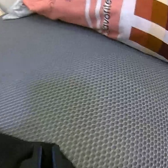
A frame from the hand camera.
How far from the camera would you say the surface at (115, 56) is? (in mm)
=> Around 243mm.
What's the spatial distance between the surface at (16, 99) and the surface at (53, 144)? (in mm)
=> Around 87mm.
what depth is the surface at (53, 144) at
(in mm)
=> Around 130mm.
Report the depth value at the surface at (18, 141). (in mm)
=> Around 116mm.
